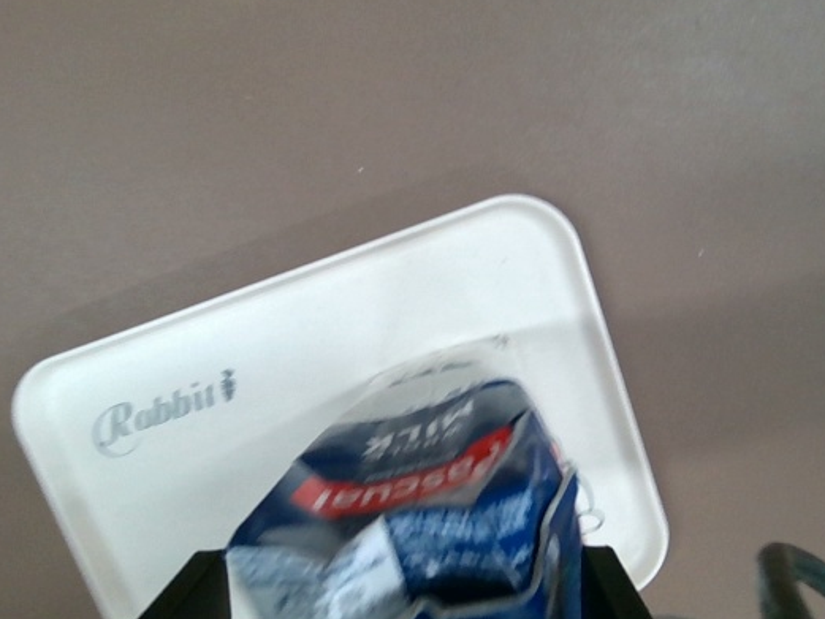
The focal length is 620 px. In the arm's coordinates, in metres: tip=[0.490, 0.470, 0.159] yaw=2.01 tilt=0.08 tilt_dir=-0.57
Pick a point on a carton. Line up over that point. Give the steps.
Carton: at (402, 611)
Going straight down, the gripper lands at: (405, 559)
Gap right in the picture ≈ 0.005 m
Gap up in the picture ≈ 0.015 m, after correcting for the viewing angle (in raw pixels, the point is below the landing spot)
Picture right, in the arm's axes = (cos(yaw), sin(yaw)) = (cos(2.01), sin(2.01)) = (-0.425, 0.905)
Picture up, in the arm's axes = (-sin(yaw), cos(yaw)) = (-0.905, -0.425)
Move = gap right · picture right + gap up · picture up = 0.005 · (-0.425, 0.905) + 0.015 · (-0.905, -0.425) = (-0.016, -0.002) m
Goal = tip + move = (0.490, 0.470) + (-0.016, -0.002) = (0.474, 0.468) m
Distance to move = √((-0.016)² + (-0.002)²) = 0.016 m
Lined up already (within 0.02 m)? 0.016 < 0.02, so yes
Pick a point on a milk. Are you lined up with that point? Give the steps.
Milk: at (425, 523)
Going straight down, the gripper lands at: (405, 559)
Gap right in the picture ≈ 0.009 m
Gap up in the picture ≈ 0.031 m
Picture right, in the arm's axes = (cos(yaw), sin(yaw)) = (cos(2.01), sin(2.01)) = (-0.425, 0.905)
Picture up, in the arm's axes = (-sin(yaw), cos(yaw)) = (-0.905, -0.425)
Move = gap right · picture right + gap up · picture up = 0.009 · (-0.425, 0.905) + 0.031 · (-0.905, -0.425) = (-0.032, -0.005) m
Goal = tip + move = (0.490, 0.470) + (-0.032, -0.005) = (0.458, 0.465) m
Distance to move = √((-0.032)² + (-0.005)²) = 0.032 m
Lined up (within 0.02 m)? 0.032 ≥ 0.02, so no
